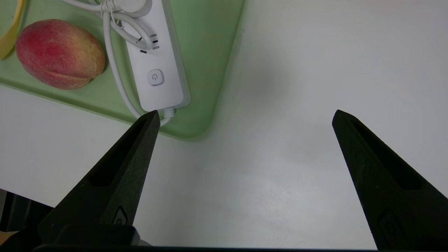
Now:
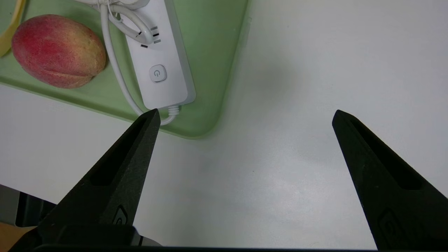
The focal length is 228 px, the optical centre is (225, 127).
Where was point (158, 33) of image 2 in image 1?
[157, 40]
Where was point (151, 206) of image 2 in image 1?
[143, 206]
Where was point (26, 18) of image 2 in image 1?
[27, 21]
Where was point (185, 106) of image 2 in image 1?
[180, 109]
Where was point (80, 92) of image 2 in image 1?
[77, 93]
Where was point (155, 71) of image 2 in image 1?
[153, 75]
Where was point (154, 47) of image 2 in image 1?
[153, 52]
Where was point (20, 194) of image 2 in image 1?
[6, 197]
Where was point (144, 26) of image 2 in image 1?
[145, 33]
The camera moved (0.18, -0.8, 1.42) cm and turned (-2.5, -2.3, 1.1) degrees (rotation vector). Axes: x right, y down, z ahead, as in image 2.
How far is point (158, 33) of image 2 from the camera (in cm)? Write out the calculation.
Match in image 1: (157, 40)
Lens distortion: small
With the camera's turn undone = (157, 40) rotated by (2.5, 2.3, -1.1) degrees = (164, 31)
Shift in x = 164 - 158 = 6 px, too small to triangulate
Depth ≈ 22.0 cm
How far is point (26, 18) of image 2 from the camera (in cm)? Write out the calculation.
Match in image 1: (27, 21)
Lens distortion: small
With the camera's turn undone = (27, 21) rotated by (2.5, 2.3, -1.1) degrees = (37, 16)
Shift in x = 37 - 26 = 11 px
Pixels from centre = 37 - 225 = -188 px
Depth = (focal length × move right - pixels from centre × move ahead) / shift = (228 × 0.18 - (-188) × 1.42) / 11 = (41.04 - (-266.96)) / 11 = 308 / 11 = 28.0 cm
